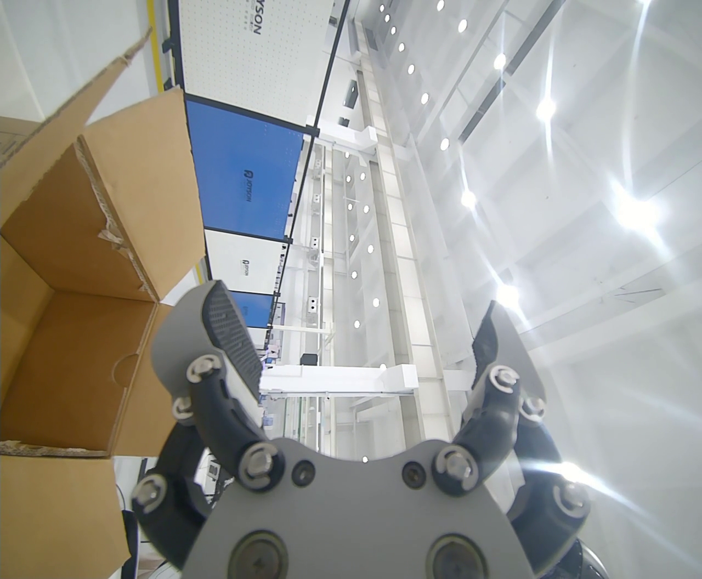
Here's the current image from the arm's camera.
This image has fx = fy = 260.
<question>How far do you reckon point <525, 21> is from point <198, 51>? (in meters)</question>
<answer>The distance is about 4.942 meters.</answer>
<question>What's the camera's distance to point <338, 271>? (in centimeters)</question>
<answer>Maybe 797.4 centimeters.</answer>
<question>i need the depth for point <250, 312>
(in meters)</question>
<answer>It's 4.709 meters away.</answer>
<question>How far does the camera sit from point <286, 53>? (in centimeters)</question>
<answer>Around 177.5 centimeters.</answer>
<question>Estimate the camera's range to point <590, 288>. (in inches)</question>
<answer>About 129.3 inches from the camera.</answer>
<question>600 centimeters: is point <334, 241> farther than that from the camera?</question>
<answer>yes</answer>
